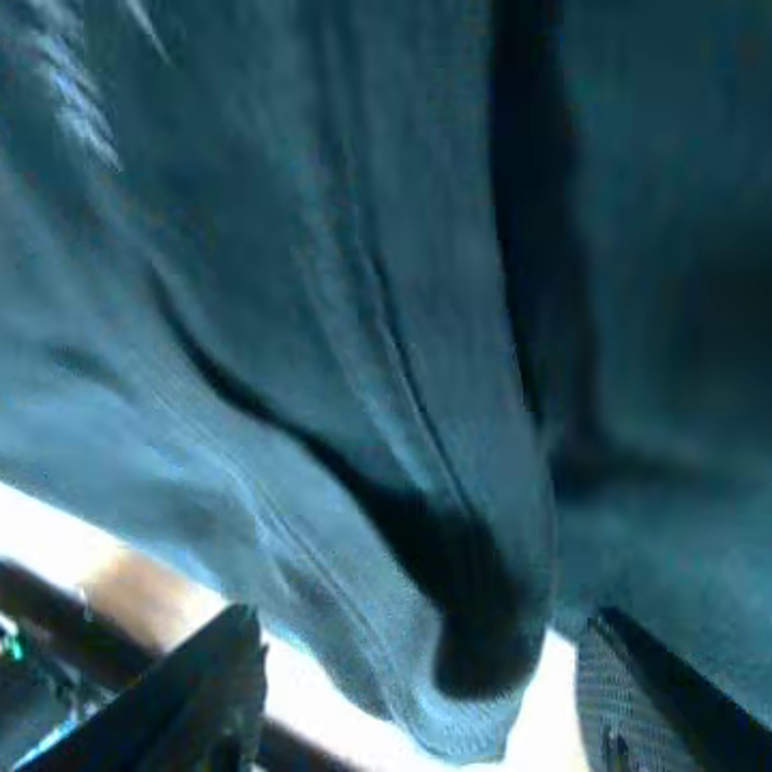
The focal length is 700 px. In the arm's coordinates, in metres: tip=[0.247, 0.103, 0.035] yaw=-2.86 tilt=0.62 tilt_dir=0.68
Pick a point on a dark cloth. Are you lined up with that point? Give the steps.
Dark cloth: pixel (730, 417)
Going straight down, the gripper lands at: (541, 477)
Gap right in the picture ≈ 0.024 m
Gap up in the picture ≈ 0.023 m
Picture right, in the arm's axes = (cos(yaw), sin(yaw)) = (cos(-2.86), sin(-2.86)) = (-0.961, -0.278)
Picture up, in the arm's axes = (-sin(yaw), cos(yaw)) = (0.278, -0.961)
Move = gap right × picture right + gap up × picture up = 0.024 × (-0.961, -0.278) + 0.023 × (0.278, -0.961) = (-0.017, -0.029) m
New position = tip + move = (0.247, 0.103) + (-0.017, -0.029) = (0.230, 0.074) m
Distance to move = √((-0.017)² + (-0.029)²) = 0.034 m
Lined up (within 0.02 m)? 0.034 ≥ 0.02, so no
